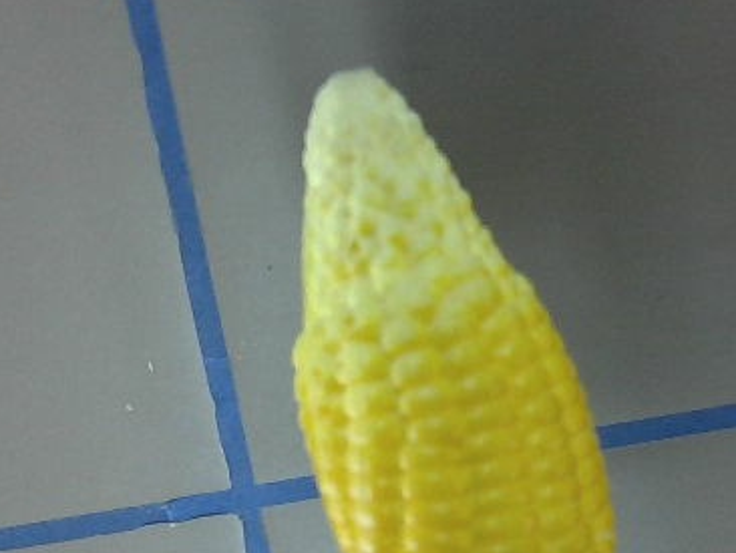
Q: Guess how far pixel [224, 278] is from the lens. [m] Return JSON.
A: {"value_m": 0.368}
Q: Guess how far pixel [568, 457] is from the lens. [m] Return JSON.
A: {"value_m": 0.133}
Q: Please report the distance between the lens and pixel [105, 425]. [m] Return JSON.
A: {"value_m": 0.382}
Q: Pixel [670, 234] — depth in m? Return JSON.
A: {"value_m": 0.354}
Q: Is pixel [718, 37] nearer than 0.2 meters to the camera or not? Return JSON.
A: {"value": false}
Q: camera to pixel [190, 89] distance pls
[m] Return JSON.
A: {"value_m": 0.355}
